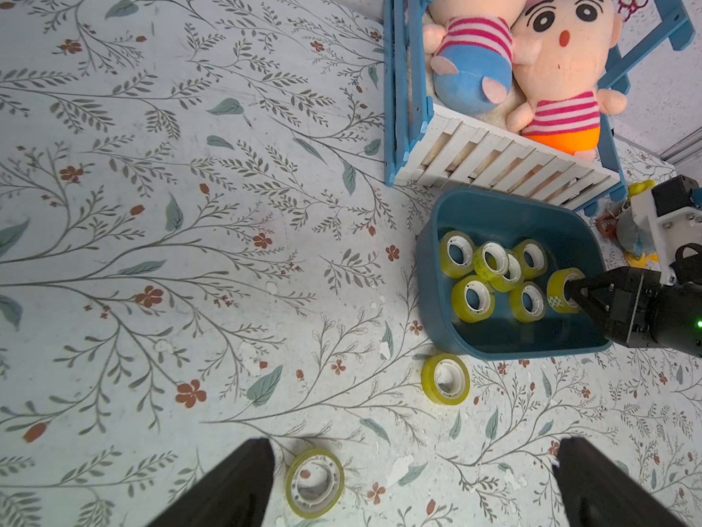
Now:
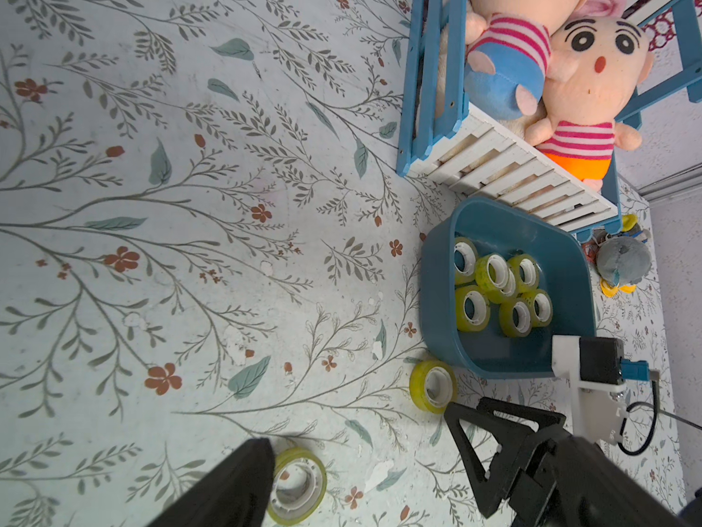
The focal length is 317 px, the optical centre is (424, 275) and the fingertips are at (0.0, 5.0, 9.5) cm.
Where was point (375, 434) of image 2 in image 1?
[391, 430]
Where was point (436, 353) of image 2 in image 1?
[442, 346]
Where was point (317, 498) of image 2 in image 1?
[336, 493]
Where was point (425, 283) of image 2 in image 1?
[422, 280]
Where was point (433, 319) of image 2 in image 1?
[431, 313]
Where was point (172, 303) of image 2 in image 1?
[192, 328]
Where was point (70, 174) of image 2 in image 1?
[104, 234]
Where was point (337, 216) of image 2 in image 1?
[332, 232]
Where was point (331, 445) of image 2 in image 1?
[349, 444]
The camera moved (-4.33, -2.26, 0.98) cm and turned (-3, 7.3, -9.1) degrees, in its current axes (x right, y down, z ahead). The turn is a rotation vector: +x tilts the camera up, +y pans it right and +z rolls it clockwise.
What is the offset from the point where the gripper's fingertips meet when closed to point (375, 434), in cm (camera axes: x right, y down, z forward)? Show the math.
In image 1: (391, 430)
Lens distortion: small
With the camera's turn undone = (391, 430) rotated by (3, -7.3, 9.1) degrees = (328, 403)
Parallax in x = 328 − 375 = -47 px
Pixels from centre = 328 − 424 = -96 px
Depth = (focal length × move right − pixels from centre × move ahead) / parallax = (317 × (-4.33) − (-96) × 0.98) / (-47) = (-1372.61 − (-94.08)) / (-47) = -1278.53 / (-47) = 27.2 cm
Right of the camera ≈ -4.1 cm
Down from the camera ≈ 12.8 cm
From the fingertips = (right, down, depth) − fingertips = (-4.1, 12.8, 27.2) − (0.0, 5.0, 9.5) = (-4.1, 7.8, 17.7) cm
Is that point where the fingertips would close? no
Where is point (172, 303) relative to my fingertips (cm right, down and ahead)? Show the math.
In image 1: (192, 328)
Lens distortion: small
With the camera's turn undone = (192, 328) rotated by (3, -7.3, 9.1) degrees = (120, 271)
Parallax in x = 120 − 172 = -52 px
Pixels from centre = 120 − 424 = -304 px
Depth = (focal length × move right − pixels from centre × move ahead) / parallax = (317 × (-4.33) − (-304) × 0.98) / (-52) = (-1372.61 − (-297.92)) / (-52) = -1074.69 / (-52) = 20.7 cm
Right of the camera = (x − centre x) × depth / focal length = (172 − 424) × 20.7 / 317 = -16.5 cm
Down from the camera = (y − centre y) × depth / focal length = (303 − 275) × 20.7 / 317 = 1.8 cm
From the fingertips = (right, down, depth) − fingertips = (-16.5, 1.8, 20.7) − (0.0, 5.0, 9.5) = (-16.5, -3.2, 11.2) cm
Is that point where the fingertips would close? no
